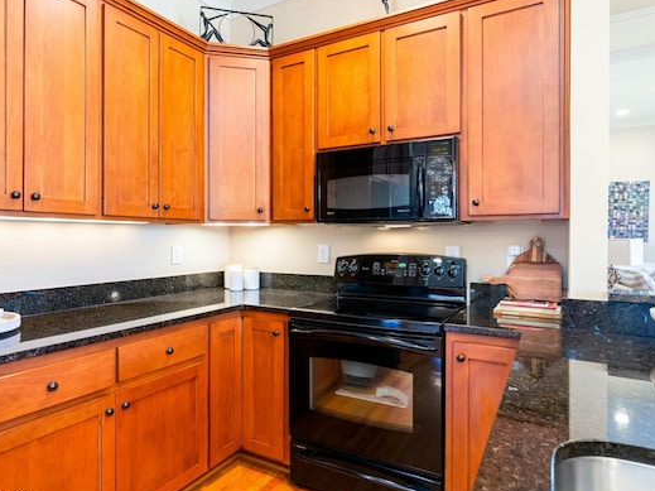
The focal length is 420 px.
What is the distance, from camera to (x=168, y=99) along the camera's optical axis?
85.5 inches

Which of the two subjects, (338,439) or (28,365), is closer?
(28,365)

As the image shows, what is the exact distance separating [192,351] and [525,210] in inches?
64.7

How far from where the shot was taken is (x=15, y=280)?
1785mm

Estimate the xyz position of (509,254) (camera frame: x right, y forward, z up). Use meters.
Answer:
(0.93, 2.27, -0.05)

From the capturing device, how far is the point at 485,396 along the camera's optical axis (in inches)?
68.3

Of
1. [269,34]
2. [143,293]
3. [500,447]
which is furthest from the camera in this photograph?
[269,34]

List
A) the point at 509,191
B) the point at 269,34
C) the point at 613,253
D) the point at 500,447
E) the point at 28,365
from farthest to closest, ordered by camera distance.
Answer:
the point at 613,253 > the point at 269,34 > the point at 509,191 > the point at 28,365 > the point at 500,447

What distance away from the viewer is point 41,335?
4.75 ft

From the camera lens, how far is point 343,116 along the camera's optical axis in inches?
91.3

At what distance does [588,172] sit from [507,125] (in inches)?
15.3

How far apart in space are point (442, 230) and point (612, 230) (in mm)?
4413

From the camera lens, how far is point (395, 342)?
184cm

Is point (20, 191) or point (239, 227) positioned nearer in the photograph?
point (20, 191)

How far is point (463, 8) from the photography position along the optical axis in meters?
2.07

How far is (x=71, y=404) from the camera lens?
4.68 feet

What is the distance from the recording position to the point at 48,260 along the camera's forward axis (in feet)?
6.28

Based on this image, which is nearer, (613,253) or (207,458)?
(207,458)

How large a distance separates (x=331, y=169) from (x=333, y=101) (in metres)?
0.38

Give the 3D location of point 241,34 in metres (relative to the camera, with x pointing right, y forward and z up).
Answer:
(-0.62, 3.03, 1.51)

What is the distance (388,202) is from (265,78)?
1093mm

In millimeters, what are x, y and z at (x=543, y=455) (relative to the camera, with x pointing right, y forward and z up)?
(345, 703, -337)

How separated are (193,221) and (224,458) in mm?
1272
